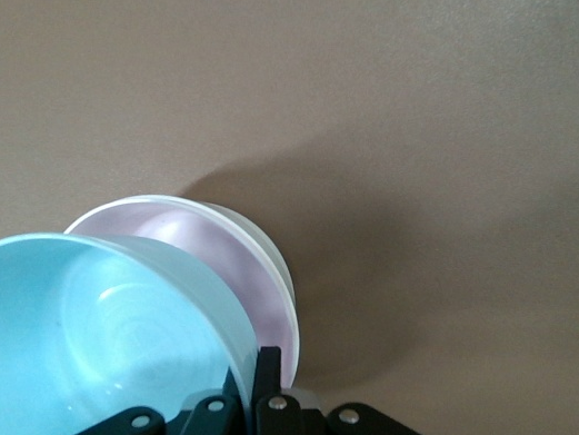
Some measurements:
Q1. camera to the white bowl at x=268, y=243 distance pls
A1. That's 8.2 in.

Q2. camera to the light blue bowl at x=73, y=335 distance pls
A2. That's 7.2 in.

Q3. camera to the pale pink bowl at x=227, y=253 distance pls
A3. That's 8.4 in.

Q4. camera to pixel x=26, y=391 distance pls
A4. That's 6.8 in.

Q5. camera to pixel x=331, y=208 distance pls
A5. That's 8.0 in.

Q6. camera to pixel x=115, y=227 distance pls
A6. That's 8.5 in.

